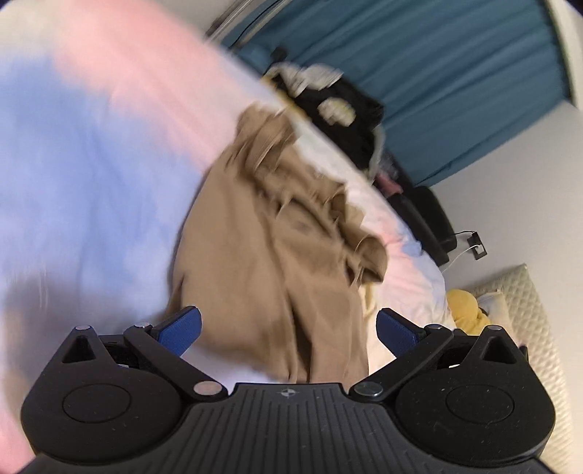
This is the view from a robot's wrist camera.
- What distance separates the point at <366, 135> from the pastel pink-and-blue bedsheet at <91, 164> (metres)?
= 1.258
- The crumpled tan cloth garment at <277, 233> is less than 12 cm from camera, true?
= No
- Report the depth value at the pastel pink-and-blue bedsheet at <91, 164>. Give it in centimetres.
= 17.1
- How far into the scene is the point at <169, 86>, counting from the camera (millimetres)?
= 286
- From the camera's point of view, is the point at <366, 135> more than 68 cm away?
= Yes
